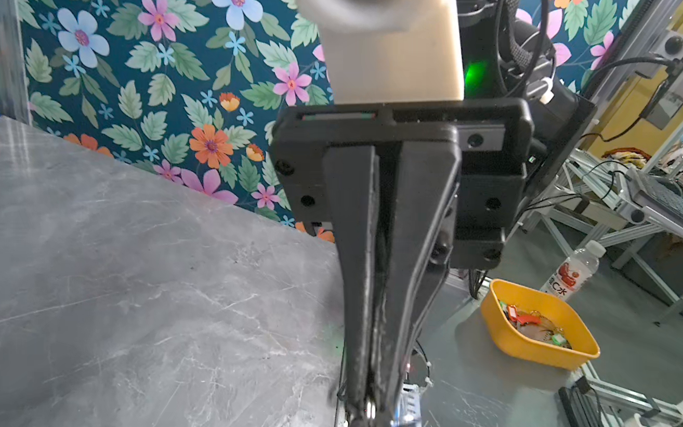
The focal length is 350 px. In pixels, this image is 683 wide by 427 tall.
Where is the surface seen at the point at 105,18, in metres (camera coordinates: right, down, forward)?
(-0.414, -0.321, 0.684)

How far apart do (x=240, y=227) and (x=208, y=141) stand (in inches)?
7.74

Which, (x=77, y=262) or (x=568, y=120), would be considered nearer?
(x=568, y=120)

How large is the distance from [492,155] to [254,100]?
0.64 metres

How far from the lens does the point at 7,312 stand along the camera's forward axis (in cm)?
44.1

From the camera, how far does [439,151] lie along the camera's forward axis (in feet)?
0.43

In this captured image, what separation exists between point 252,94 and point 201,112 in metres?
0.11

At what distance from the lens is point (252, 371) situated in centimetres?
47.4

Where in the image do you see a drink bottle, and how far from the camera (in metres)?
(571,273), 0.792 metres

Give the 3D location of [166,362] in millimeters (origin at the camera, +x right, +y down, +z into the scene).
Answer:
(-217, 176, 449)

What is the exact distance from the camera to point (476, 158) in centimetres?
15.0

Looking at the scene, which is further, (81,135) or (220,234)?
(81,135)

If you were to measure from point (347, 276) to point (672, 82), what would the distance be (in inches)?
23.43

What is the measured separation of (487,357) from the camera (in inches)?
25.24

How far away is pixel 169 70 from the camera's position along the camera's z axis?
0.71 m

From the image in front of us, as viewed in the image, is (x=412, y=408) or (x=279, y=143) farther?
(x=412, y=408)

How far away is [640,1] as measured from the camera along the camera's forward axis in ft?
1.80

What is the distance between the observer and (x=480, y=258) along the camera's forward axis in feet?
0.54
